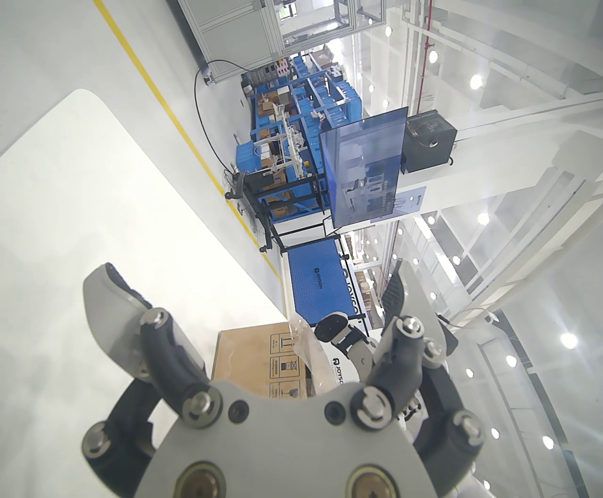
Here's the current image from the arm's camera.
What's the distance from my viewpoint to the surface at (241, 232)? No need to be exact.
About 2.5 meters.

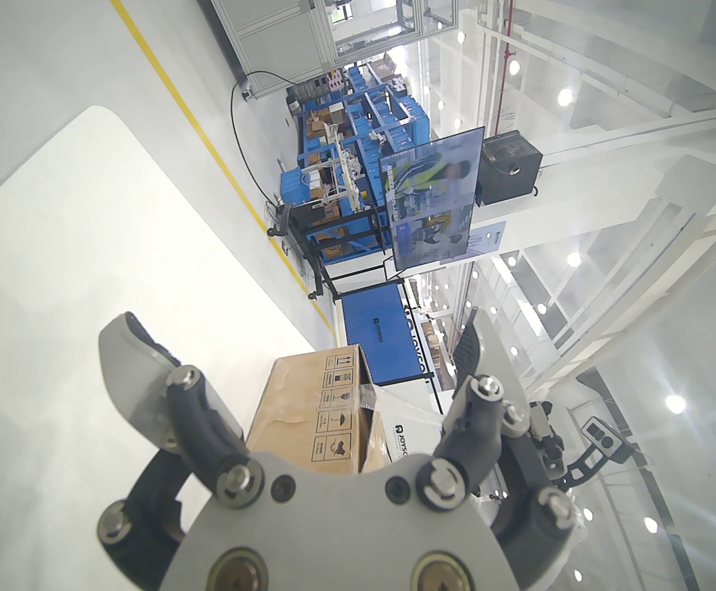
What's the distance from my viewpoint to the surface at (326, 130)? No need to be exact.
About 4.2 meters.

